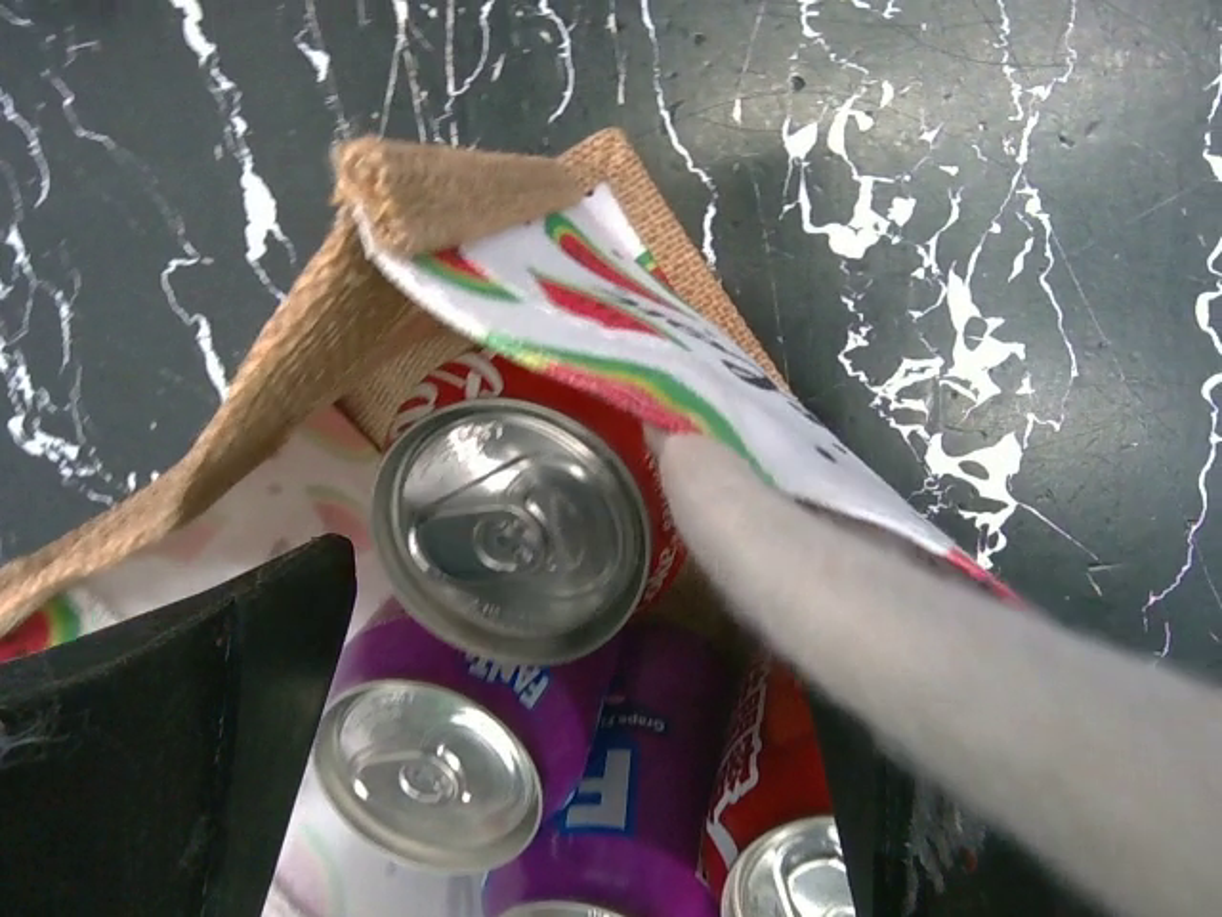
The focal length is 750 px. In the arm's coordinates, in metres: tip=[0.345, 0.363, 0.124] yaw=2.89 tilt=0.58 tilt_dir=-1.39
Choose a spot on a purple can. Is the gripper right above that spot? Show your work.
Purple can: pixel (621, 849)
Going straight down, the gripper lands at: (571, 550)
Gap right in the image: about 0.011 m
Gap up in the image: about -0.080 m
Image right, in the arm's axes = (cos(yaw), sin(yaw)) = (cos(2.89), sin(2.89)) = (-0.969, 0.249)
Image up, in the arm's axes = (-sin(yaw), cos(yaw)) = (-0.249, -0.969)
Move = gap right * image right + gap up * image up = 0.011 * (-0.969, 0.249) + (-0.080) * (-0.249, -0.969) = (0.009, 0.080) m
Target = tip + move = (0.345, 0.363) + (0.009, 0.080) = (0.354, 0.443) m
Distance to move = sqrt(0.009^2 + 0.080^2) = 0.081 m
Lined up (within 0.02 m)? 0.081 >= 0.02, so no
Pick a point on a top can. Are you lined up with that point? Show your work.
Top can: pixel (510, 520)
Going straight down, the gripper lands at: (571, 550)
Gap right in the image: about -0.009 m
Gap up in the image: about 0.010 m
Image right, in the arm's axes = (cos(yaw), sin(yaw)) = (cos(2.89), sin(2.89)) = (-0.969, 0.249)
Image up, in the arm's axes = (-sin(yaw), cos(yaw)) = (-0.249, -0.969)
Move = gap right * image right + gap up * image up = -0.009 * (-0.969, 0.249) + 0.010 * (-0.249, -0.969) = (0.006, -0.012) m
Target = tip + move = (0.345, 0.363) + (0.006, -0.012) = (0.351, 0.351) m
Distance to move = sqrt(0.006^2 + (-0.012)^2) = 0.013 m
Lined up (within 0.02 m)? 0.013 < 0.02, so yes
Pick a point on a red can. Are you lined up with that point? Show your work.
Red can: pixel (770, 778)
Going straight down, the gripper lands at: (571, 550)
Gap right in the image: about 0.043 m
Gap up in the image: about -0.052 m
Image right, in the arm's axes = (cos(yaw), sin(yaw)) = (cos(2.89), sin(2.89)) = (-0.969, 0.249)
Image up, in the arm's axes = (-sin(yaw), cos(yaw)) = (-0.249, -0.969)
Move = gap right * image right + gap up * image up = 0.043 * (-0.969, 0.249) + (-0.052) * (-0.249, -0.969) = (-0.029, 0.061) m
Target = tip + move = (0.345, 0.363) + (-0.029, 0.061) = (0.316, 0.424) m
Distance to move = sqrt((-0.029)^2 + 0.061^2) = 0.068 m
Lined up (within 0.02 m)? 0.068 >= 0.02, so no
